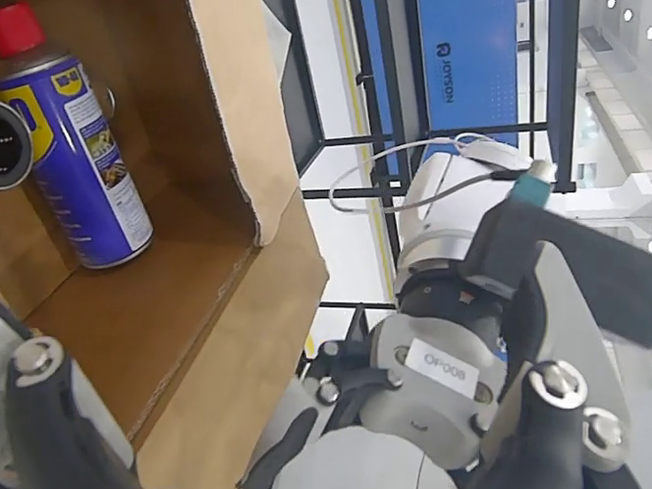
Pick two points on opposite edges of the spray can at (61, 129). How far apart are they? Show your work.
Real span ≈ 19.3 cm
Edges: (0, 9), (128, 258)
Span in the image = √((128 − 0)² + (258 − 9)²) = 280 px
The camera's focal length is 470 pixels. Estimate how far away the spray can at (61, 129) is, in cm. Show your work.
Depth = focal length × real span / span in the image = 470 × 19.3 / 280 = 32.4 cm
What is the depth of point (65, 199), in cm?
34.7
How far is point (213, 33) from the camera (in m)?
0.311
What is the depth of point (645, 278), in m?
0.155
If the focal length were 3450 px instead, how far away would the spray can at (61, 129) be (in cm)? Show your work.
Depth = focal length × real span / span in the image = 3450 × 19.3 / 280 = 237.8 cm
